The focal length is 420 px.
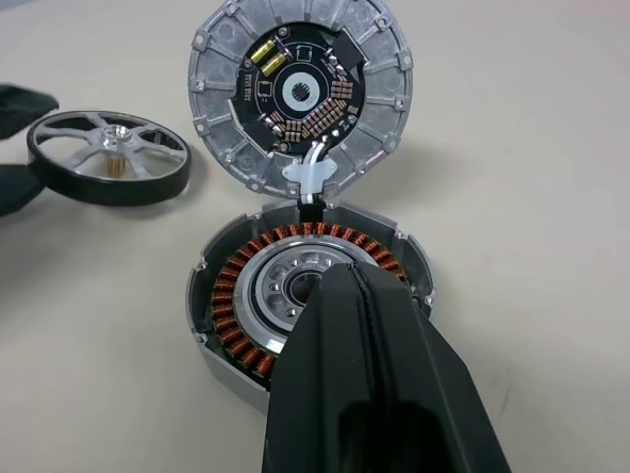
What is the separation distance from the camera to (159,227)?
0.735 ft

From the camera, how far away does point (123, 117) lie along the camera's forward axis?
0.24m

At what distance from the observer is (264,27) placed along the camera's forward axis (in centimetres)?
16.4

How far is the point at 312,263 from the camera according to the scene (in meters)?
0.17

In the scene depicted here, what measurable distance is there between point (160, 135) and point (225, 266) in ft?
0.37

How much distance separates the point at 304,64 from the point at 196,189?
105mm

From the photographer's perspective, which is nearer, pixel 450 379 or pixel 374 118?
pixel 450 379

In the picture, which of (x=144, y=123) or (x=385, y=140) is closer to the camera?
(x=385, y=140)

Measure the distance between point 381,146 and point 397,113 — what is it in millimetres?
15

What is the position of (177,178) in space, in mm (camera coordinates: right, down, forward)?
(-75, -32, 226)

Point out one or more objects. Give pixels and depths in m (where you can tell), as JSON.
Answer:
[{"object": "lid", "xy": [300, 81], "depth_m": 0.176}, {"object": "motor housing", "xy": [305, 295]}]

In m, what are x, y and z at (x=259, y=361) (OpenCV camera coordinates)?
(-0.019, 0.044, 0.147)

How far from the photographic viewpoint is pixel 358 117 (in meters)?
0.18

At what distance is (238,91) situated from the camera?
176mm

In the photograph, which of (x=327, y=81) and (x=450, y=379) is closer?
(x=450, y=379)

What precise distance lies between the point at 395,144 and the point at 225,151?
0.07 m

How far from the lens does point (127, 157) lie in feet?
0.73

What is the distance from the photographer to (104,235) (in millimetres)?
220
